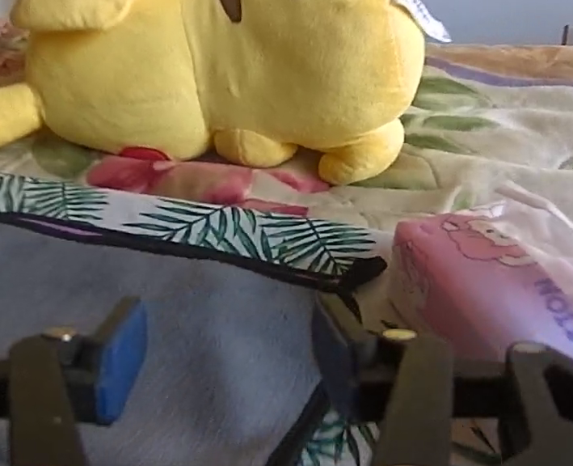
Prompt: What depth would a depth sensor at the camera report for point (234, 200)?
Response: Its depth is about 47.9 cm.

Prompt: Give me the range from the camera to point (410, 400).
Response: 7.7 cm from the camera.

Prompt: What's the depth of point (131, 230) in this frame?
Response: I'd say 41.9 cm.

